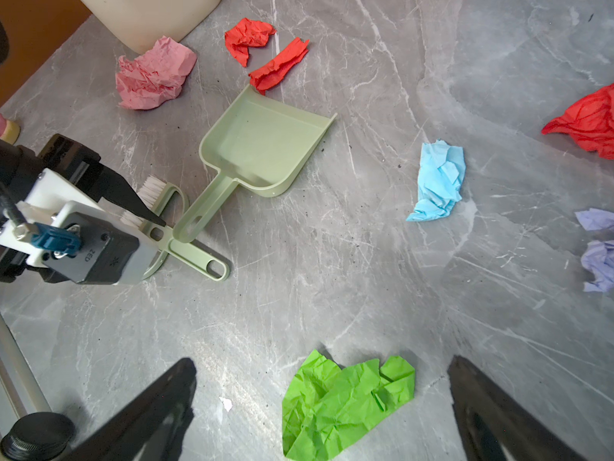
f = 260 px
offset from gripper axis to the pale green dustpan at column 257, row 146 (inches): left by 2.8 and up by 1.1
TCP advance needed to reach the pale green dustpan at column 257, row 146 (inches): 9.6
